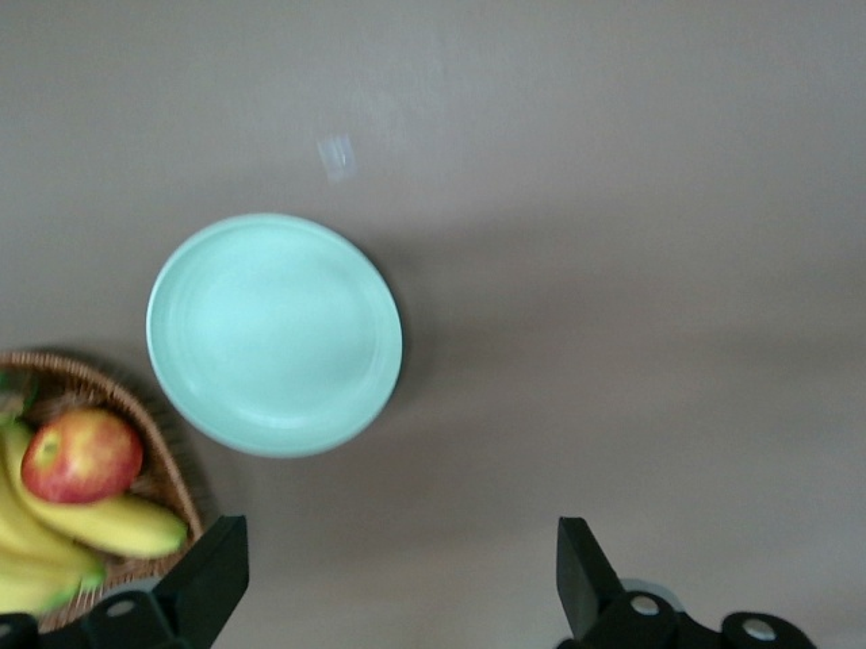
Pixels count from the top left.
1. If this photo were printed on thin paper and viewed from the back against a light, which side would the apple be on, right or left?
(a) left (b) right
(b) right
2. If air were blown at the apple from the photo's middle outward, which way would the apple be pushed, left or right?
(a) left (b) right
(a) left
